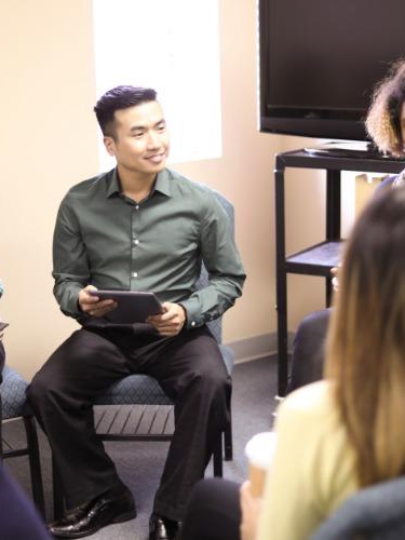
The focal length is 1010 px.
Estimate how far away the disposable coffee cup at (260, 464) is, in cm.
169.2
